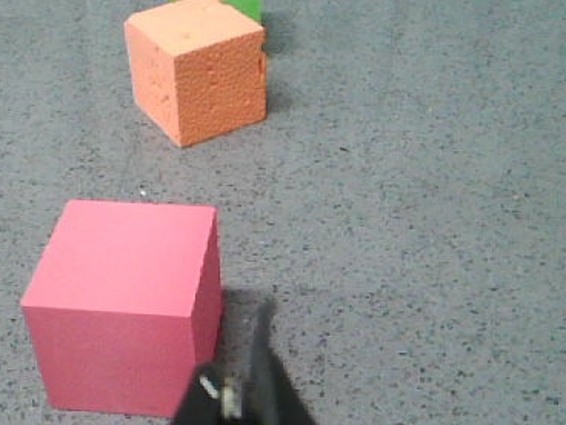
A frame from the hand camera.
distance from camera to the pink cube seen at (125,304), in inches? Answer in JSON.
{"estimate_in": 10.3}
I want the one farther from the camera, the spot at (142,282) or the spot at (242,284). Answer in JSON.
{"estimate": "spot at (242,284)"}
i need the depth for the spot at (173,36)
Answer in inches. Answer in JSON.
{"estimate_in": 16.6}
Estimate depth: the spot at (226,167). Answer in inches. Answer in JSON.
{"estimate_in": 16.8}
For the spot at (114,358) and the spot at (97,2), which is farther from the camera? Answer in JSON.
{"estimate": "spot at (97,2)"}
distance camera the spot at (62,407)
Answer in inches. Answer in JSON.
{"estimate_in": 11.7}
